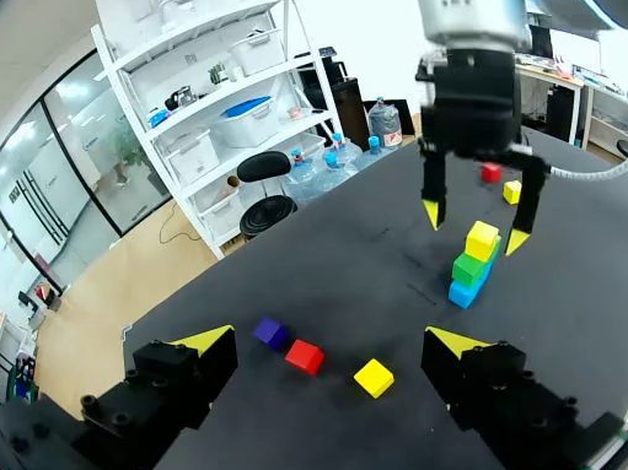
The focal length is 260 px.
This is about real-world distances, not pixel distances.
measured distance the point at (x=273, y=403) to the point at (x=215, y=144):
178.4 cm
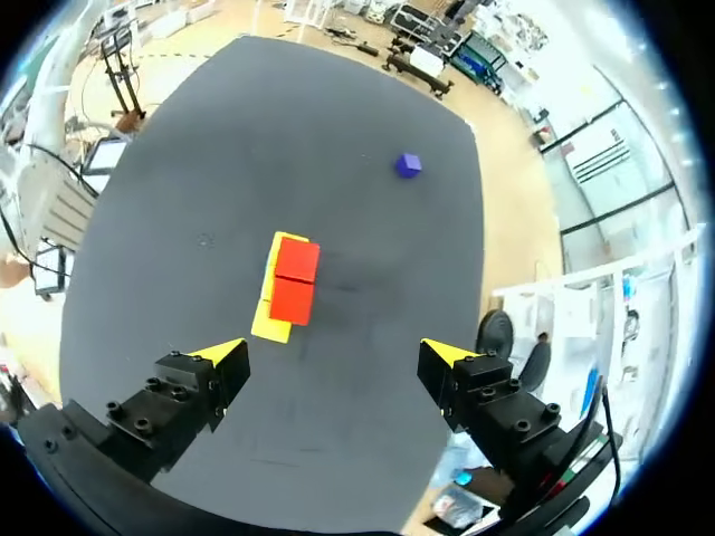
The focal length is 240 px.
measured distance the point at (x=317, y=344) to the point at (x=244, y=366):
19.3 cm
